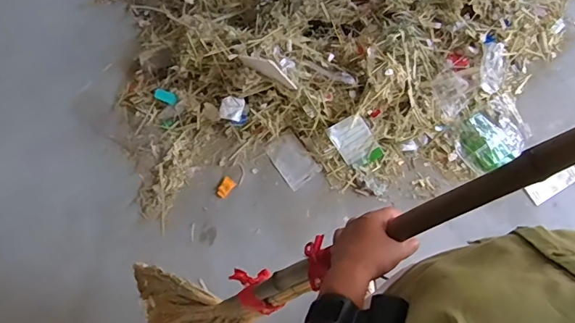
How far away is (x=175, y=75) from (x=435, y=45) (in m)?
0.82

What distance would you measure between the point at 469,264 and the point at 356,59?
104.3 cm

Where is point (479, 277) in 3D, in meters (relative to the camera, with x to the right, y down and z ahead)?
(0.136, 0.082, 0.308)

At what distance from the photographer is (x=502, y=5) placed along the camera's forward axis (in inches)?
52.61

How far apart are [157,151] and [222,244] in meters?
0.35

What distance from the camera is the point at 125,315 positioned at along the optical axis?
53.35 inches

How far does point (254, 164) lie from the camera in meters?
1.41

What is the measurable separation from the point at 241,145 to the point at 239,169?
0.07 metres

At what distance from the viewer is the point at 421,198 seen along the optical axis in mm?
1319

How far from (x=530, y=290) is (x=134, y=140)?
1382 millimetres

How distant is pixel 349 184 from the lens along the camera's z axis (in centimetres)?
135.9

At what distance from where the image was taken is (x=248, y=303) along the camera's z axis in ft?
2.56

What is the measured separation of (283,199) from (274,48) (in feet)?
1.49

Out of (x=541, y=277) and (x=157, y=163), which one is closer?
(x=541, y=277)

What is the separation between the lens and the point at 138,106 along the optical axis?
4.863ft

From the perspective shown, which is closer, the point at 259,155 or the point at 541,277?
the point at 541,277

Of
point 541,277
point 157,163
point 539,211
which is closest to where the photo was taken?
point 541,277

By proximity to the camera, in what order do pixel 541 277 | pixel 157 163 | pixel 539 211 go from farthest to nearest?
1. pixel 157 163
2. pixel 539 211
3. pixel 541 277

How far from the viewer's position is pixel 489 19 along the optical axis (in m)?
1.34

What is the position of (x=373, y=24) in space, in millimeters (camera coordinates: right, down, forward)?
(284, -460, 1445)

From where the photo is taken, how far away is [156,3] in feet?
5.20

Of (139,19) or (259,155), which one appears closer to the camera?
(259,155)

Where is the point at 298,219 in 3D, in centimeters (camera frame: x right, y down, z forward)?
(3.8, 17.0, 137.1)
